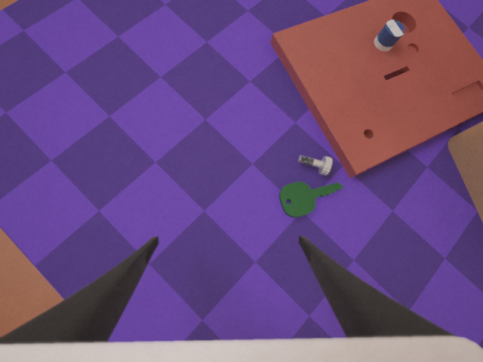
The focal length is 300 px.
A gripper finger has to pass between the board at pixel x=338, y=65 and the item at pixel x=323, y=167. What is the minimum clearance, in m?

about 0.010 metres

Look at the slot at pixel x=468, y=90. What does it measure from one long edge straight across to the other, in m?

about 0.009 metres

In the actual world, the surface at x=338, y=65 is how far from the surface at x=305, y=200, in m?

about 0.118 metres

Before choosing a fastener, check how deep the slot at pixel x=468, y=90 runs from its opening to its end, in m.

about 0.003 metres

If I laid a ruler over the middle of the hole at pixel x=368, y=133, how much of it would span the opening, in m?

about 0.008 metres

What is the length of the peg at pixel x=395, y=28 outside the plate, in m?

about 0.018 metres

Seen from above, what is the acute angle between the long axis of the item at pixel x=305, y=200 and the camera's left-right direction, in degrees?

about 17 degrees

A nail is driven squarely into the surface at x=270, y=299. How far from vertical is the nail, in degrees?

about 0 degrees

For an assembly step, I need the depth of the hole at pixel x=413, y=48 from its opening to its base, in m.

about 0.003 metres

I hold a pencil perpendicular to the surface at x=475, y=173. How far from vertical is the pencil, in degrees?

about 90 degrees

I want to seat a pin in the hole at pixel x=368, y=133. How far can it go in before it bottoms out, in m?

about 0.008 metres

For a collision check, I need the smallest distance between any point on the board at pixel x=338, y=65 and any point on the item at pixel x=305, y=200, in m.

about 0.010 metres

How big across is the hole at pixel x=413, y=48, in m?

about 0.010 metres

